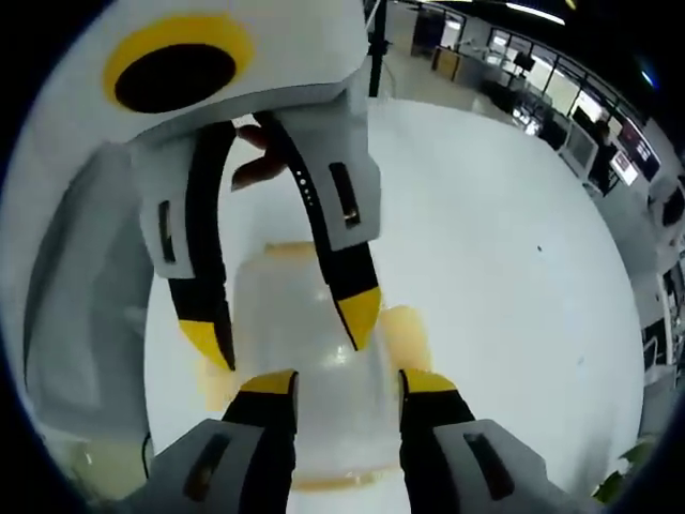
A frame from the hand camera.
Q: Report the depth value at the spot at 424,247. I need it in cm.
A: Roughly 26.6 centimeters from the viewpoint.
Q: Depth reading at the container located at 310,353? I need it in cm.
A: I'd estimate 20.3 centimeters.
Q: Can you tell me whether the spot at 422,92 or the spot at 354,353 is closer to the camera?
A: The closer one is the spot at 354,353.
